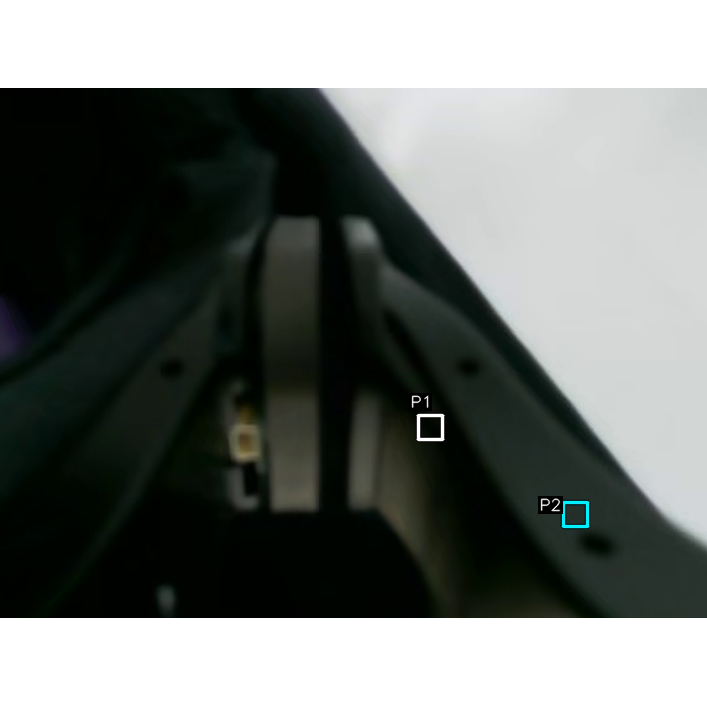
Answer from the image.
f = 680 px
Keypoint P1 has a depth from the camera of 8.1 cm.
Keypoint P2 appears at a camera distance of 6.4 cm.
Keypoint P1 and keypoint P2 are 2.1 cm apart.
